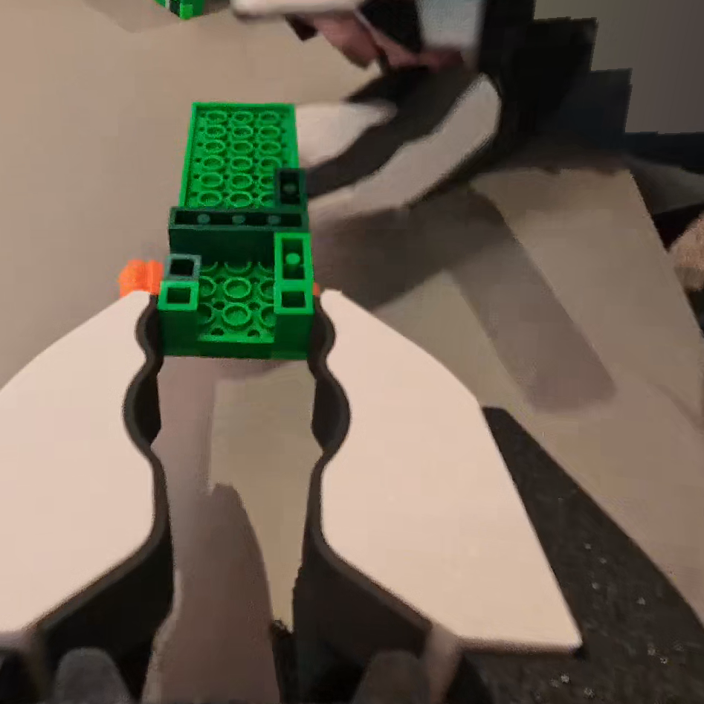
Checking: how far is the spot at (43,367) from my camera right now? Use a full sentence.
The spot at (43,367) sits 93mm from the camera.
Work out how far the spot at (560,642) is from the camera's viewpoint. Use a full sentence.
From where the picture was taken, the spot at (560,642) is about 68mm away.
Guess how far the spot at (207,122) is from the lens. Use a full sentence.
Relative to the camera, the spot at (207,122) sits at a depth of 170mm.
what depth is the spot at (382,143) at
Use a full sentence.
Looking through the camera, the spot at (382,143) is about 185mm away.
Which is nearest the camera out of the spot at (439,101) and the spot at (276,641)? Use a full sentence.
Of the spot at (439,101) and the spot at (276,641), the camera is closer to the spot at (276,641).
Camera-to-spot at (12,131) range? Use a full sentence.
The spot at (12,131) has a depth from the camera of 241mm.
